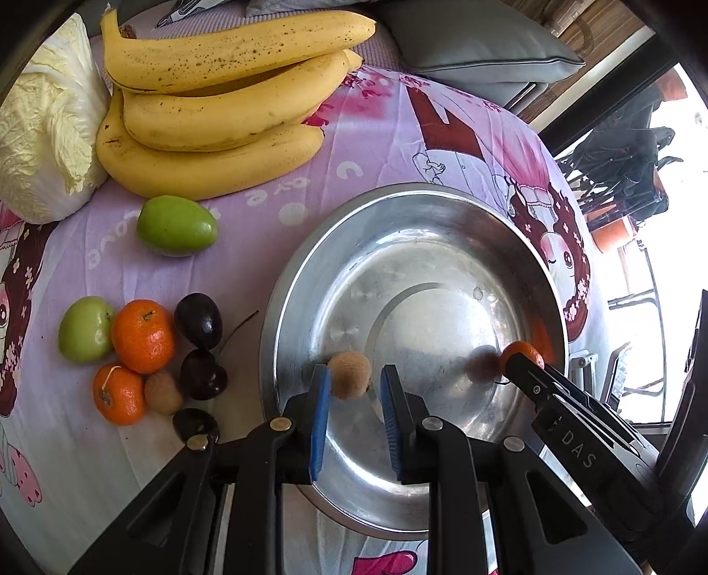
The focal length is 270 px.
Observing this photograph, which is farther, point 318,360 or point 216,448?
point 318,360

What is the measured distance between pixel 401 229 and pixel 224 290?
0.12 metres

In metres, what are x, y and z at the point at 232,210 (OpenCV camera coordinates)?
(-0.081, -0.063, 0.162)

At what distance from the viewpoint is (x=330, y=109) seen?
0.20 m

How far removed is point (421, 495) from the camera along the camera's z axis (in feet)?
0.50

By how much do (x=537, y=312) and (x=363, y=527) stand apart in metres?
0.21

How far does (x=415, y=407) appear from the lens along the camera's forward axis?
92 millimetres

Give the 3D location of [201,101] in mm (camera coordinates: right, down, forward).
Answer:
(-88, -118, 107)

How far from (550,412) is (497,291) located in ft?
0.44

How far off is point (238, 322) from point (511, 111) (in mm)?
555

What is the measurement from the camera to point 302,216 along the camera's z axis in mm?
171

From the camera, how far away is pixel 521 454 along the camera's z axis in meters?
0.06

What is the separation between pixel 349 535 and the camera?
13.3 cm

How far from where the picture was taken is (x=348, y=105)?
21.1 centimetres

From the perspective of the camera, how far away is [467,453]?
0.06m

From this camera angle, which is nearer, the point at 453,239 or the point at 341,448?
the point at 341,448

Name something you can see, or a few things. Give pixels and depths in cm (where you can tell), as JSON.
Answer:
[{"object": "bananas", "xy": [212, 110], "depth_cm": 11.0}, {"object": "cartoon-print cloth", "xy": [376, 146], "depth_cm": 20.5}, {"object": "steel bowl", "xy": [282, 309], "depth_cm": 12.5}, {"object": "small brown round fruit", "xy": [350, 374], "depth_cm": 14.1}, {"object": "green fruit", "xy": [86, 329]}]

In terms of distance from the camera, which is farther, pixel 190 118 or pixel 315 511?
pixel 315 511
